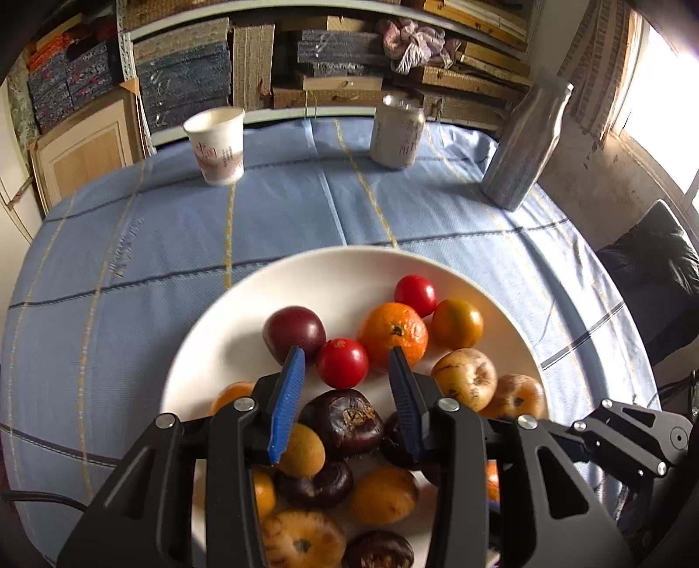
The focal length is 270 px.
What's the actual width across the red tomato @ <343, 359> (centimetres)? Digits only.
2.9
How far is the can @ <399, 119> from me, looking through this camera (centimetres)? Digits only.
27.1
What's the z-distance of the red tomato @ <343, 359> from the camera (centimetres)? Digits only.
14.1
What is the distance between the paper cup @ <214, 131> and the silver bottle @ <530, 136>, measured point to point (centimetres)? Digits only.
36.4
